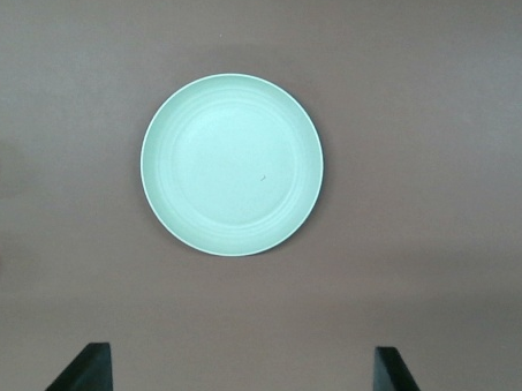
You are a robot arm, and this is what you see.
1. how far to the plate at pixel (233, 160) from the fingertips
Report lengths in centimeters.
41.6cm
